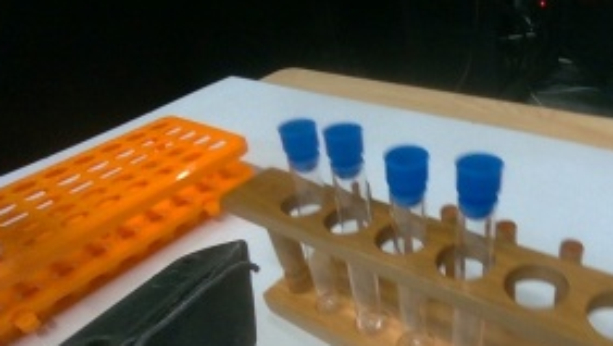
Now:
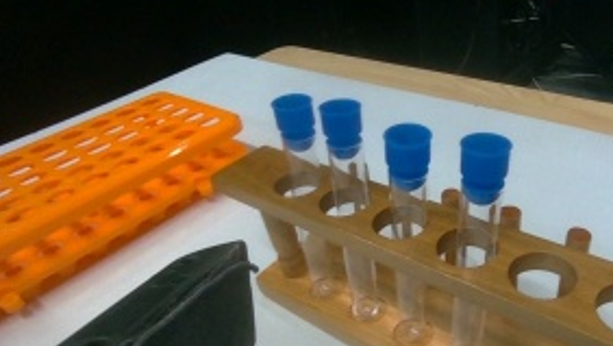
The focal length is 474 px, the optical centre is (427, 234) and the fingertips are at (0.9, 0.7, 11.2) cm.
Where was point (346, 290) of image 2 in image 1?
[351, 304]
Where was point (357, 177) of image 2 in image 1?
[360, 195]
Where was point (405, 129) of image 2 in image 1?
[403, 151]
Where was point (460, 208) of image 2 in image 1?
[458, 224]
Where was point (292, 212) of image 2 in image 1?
[298, 230]
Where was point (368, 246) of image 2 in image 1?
[371, 262]
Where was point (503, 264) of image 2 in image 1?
[499, 276]
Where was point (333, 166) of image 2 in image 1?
[337, 186]
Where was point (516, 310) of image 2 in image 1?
[513, 319]
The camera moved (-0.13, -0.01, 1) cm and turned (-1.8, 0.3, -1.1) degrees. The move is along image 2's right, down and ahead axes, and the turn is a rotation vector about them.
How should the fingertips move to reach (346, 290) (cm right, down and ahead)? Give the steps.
Match in image 1: (351, 304)
Lens distortion: small
Corrected for the turn = (351, 304) rotated by (1.8, -0.3, 1.1) degrees = (348, 287)
Disparity in y = 287 - 290 = -3 px, too small to triangulate
Estimated depth ≈ 26.0 cm
Right of the camera = (x - centre x) * depth / focal length = (346 - 427) * 26.0 / 474 = -4.4 cm
Down from the camera = (y - centre y) * depth / focal length = (290 - 234) * 26.0 / 474 = 3.1 cm
From the fingertips = (right, down, depth) - fingertips = (-4.4, 3.1, 26.0) - (0.9, 0.7, 11.2) = (-5.3, 2.4, 14.8) cm
Between the fingers? no
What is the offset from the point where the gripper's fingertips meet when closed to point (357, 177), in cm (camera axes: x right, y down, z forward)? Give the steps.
Match in image 1: (360, 195)
Lens distortion: small
Corrected for the turn = (360, 195) rotated by (1.8, -0.3, 1.1) degrees = (358, 179)
Disparity in y = 179 - 177 = 2 px, too small to triangulate
Estimated depth ≈ 19.5 cm
Right of the camera = (x - centre x) * depth / focal length = (357 - 427) * 19.5 / 474 = -2.9 cm
Down from the camera = (y - centre y) * depth / focal length = (177 - 234) * 19.5 / 474 = -2.3 cm
From the fingertips = (right, down, depth) - fingertips = (-2.9, -2.3, 19.5) - (0.9, 0.7, 11.2) = (-3.8, -3.0, 8.3) cm
Between the fingers? no
